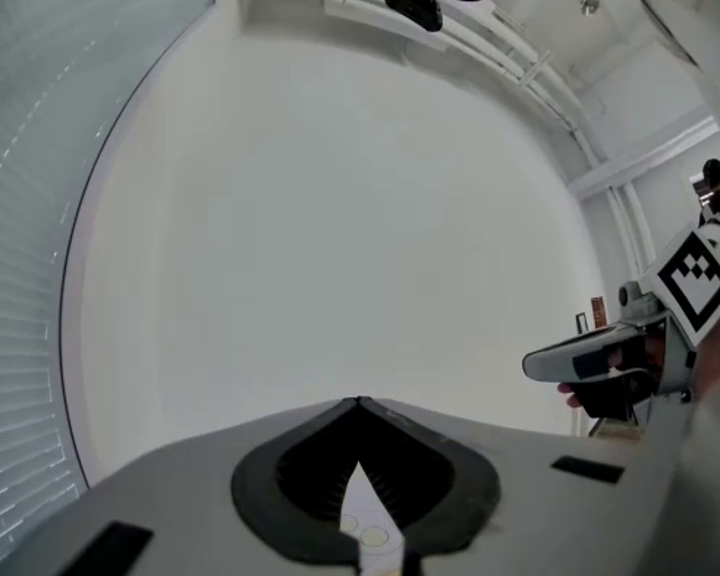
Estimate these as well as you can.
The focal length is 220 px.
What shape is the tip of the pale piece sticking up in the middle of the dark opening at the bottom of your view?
It narrows to a pointed, triangular tip.
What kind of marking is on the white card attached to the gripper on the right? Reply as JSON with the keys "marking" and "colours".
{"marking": "square fiducial marker with a checkered pattern", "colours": ["black", "white"]}
Of the point at <505, 173> and the spot located at <351, 213>, which has the smaller depth? Tell me briefly.
The spot located at <351, 213>.
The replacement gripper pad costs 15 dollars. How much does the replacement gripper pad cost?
15 dollars
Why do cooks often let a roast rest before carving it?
Resting lets the juices settle back through the meat so that less runs out when it is cut.
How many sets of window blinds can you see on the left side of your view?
You can see one set of blinds on the left.
